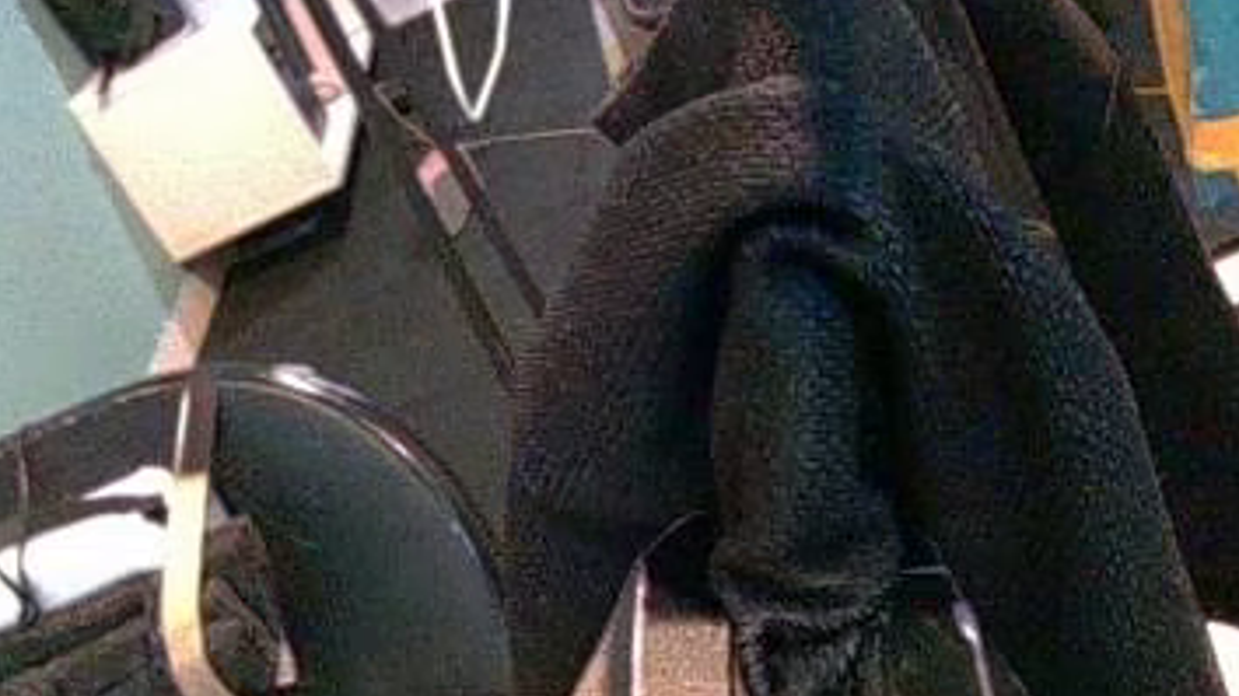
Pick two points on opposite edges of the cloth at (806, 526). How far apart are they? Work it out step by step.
Physical size ≈ 5.0 cm
Edges: (513, 625), (1137, 415)
Size in pixels = √((1137 − 513)² + (625 − 415)²) = 658 px
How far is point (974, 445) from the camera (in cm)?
9.4
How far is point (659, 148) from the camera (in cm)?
9.4
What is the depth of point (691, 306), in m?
0.093
